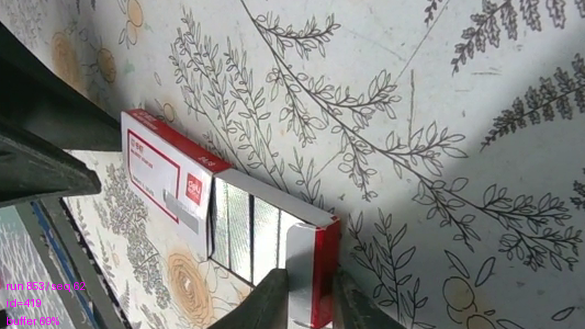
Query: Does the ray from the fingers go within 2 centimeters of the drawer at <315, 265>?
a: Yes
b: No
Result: a
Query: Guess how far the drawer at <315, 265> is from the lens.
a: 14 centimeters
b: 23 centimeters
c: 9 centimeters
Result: a
